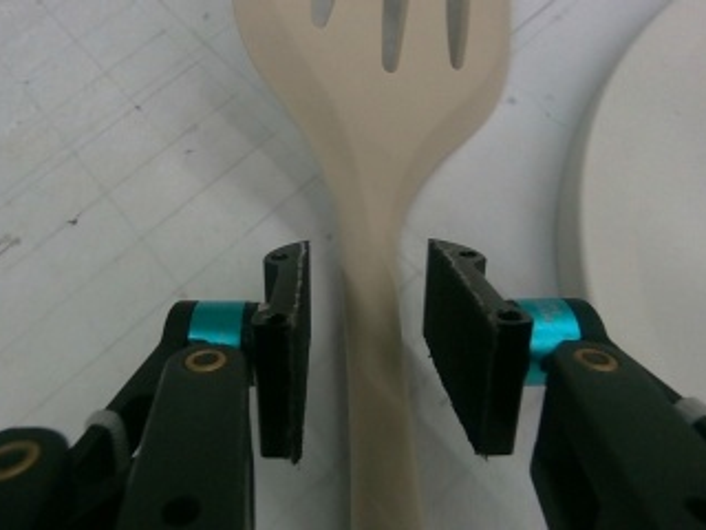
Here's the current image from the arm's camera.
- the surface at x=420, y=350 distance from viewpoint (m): 0.099
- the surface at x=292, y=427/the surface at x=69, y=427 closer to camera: surface at x=292, y=427
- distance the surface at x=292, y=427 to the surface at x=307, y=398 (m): 0.031
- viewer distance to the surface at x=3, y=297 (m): 0.123
